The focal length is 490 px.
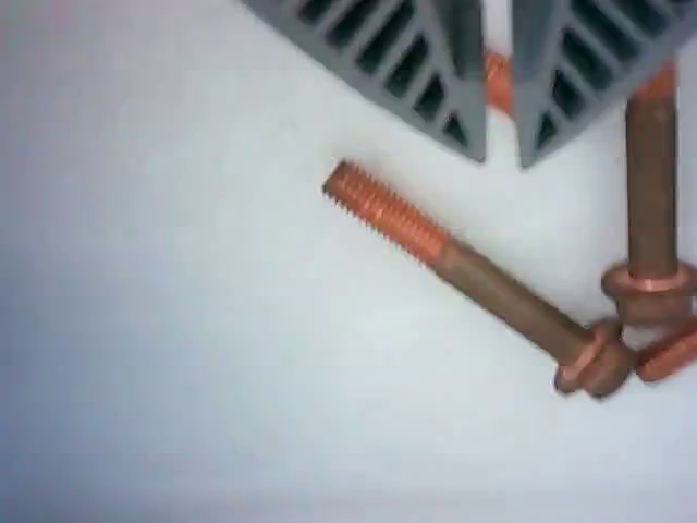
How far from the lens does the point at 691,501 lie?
18.0 centimetres

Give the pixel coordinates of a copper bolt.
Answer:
(496, 83)
